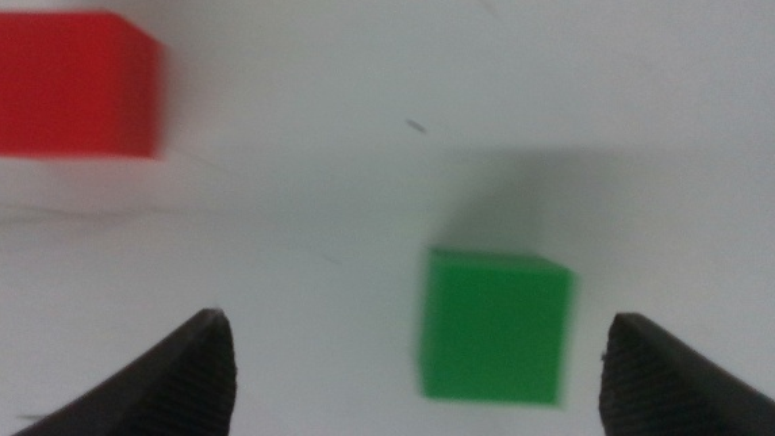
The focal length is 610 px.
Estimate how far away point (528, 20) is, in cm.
26.6
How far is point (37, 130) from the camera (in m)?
0.194
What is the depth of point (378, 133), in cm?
26.3
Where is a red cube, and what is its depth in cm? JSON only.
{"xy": [68, 76], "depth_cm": 19.4}
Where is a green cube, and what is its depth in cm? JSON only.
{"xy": [498, 294], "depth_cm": 21.7}
